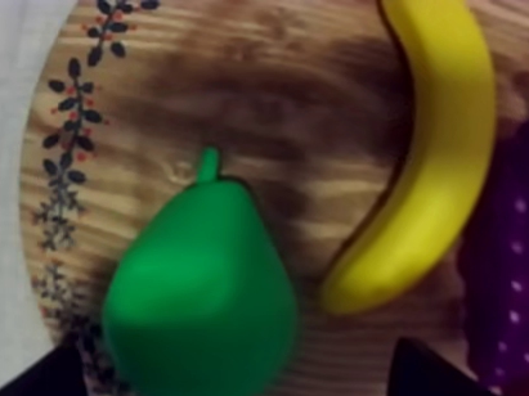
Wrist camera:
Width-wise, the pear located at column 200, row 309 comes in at 6 cm.
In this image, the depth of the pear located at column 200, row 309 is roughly 14 cm.
